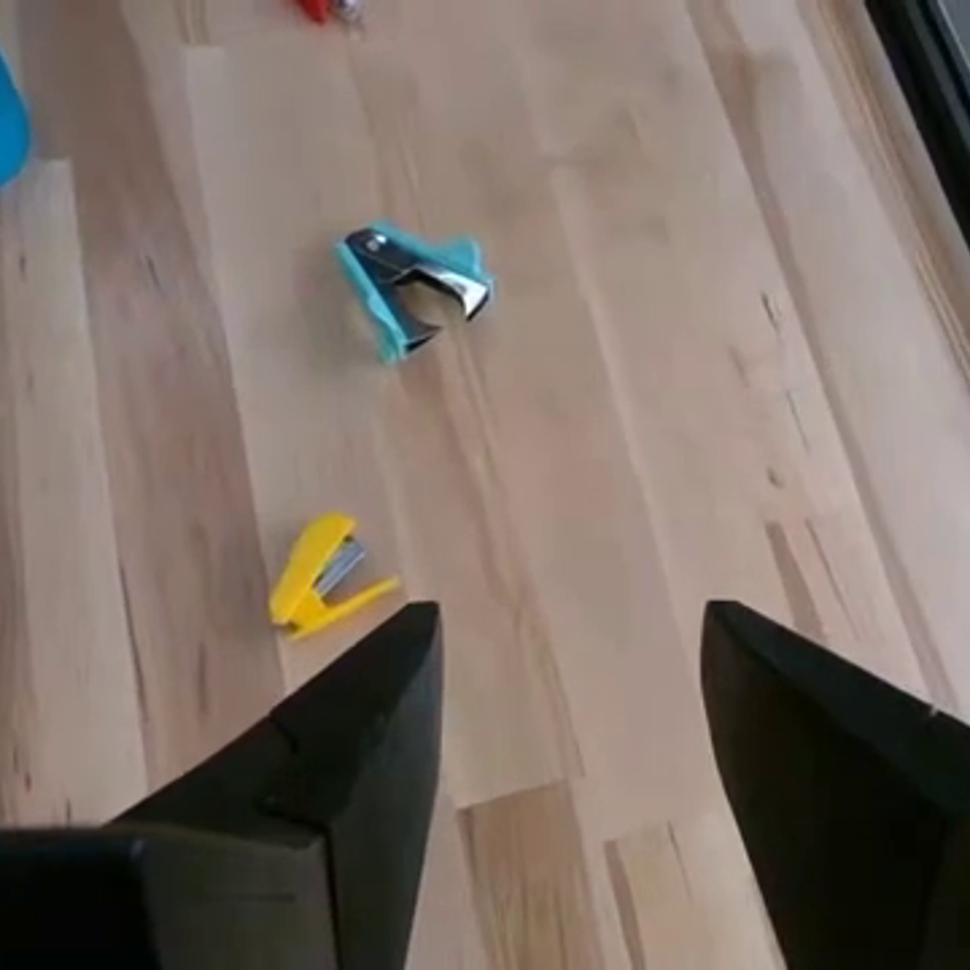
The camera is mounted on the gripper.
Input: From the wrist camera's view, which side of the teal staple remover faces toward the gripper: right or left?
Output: right
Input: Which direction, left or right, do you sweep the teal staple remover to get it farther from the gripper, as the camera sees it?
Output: left
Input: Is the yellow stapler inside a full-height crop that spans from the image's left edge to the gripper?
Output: yes
